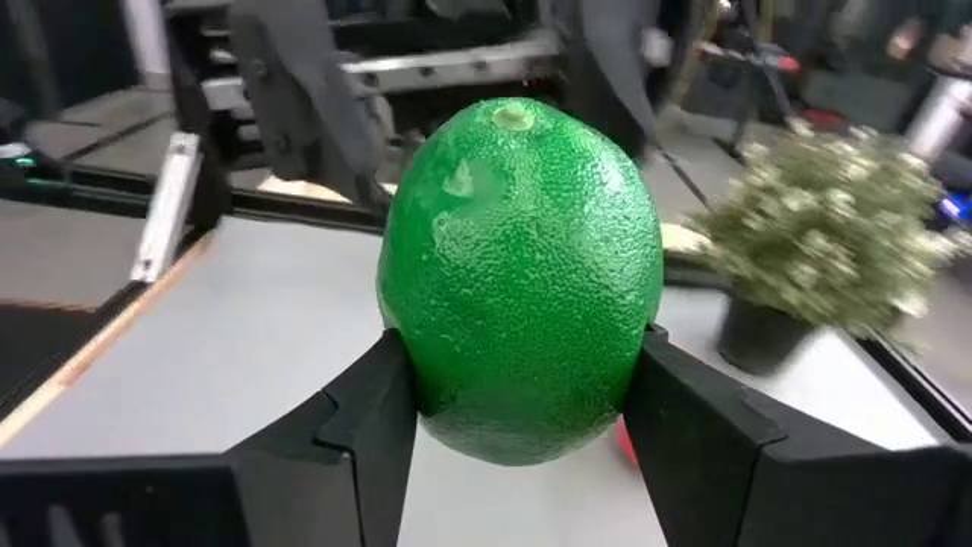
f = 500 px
**Question:** Quick one: depth of the lime at (518, 274)? In metres, please. Reply in plain English.
**Answer:** Maybe 0.082 m.

**Question:** 0.032 m: is the lime at (518, 274) wider than that? Yes or no?
**Answer:** Yes

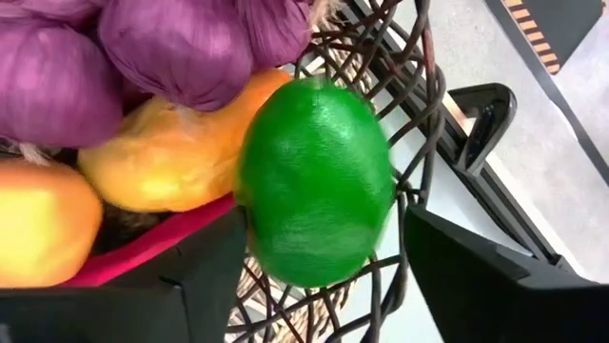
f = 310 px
**Question:** Quick one: depth of the green lime at (319, 181)? In metres, please. Reply in plain English.
**Answer:** Maybe 0.103 m.

**Question:** 0.03 m: is the green lime at (319, 181) wider than that? Yes or no?
**Answer:** Yes

